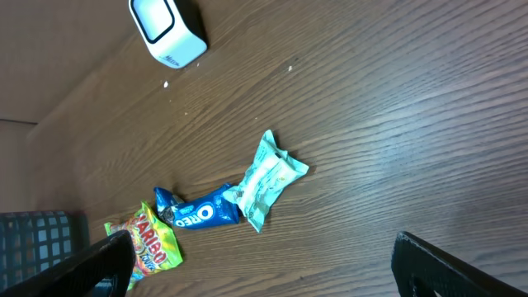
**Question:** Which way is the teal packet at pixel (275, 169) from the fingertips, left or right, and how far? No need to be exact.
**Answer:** Right by 17mm.

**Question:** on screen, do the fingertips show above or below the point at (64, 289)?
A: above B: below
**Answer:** A

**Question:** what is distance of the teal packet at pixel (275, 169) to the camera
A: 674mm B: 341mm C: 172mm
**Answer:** B

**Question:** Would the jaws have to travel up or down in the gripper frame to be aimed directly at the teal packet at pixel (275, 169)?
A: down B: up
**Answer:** A

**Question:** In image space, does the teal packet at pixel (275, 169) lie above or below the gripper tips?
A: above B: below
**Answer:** A

